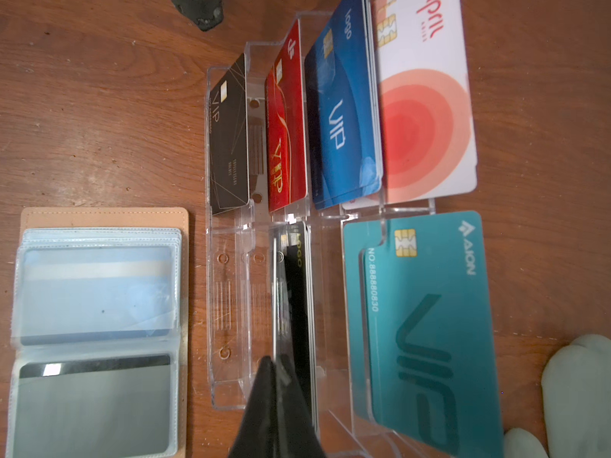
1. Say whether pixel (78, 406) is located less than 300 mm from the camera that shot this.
Yep.
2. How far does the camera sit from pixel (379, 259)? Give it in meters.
It's roughly 0.124 m from the lens.
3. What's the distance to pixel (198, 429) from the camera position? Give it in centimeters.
I'd say 17.2 cm.
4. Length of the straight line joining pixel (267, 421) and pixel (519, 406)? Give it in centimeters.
~26.8 cm
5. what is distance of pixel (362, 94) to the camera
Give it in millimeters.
It's about 114 mm away.
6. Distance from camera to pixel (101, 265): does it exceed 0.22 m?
Nope.
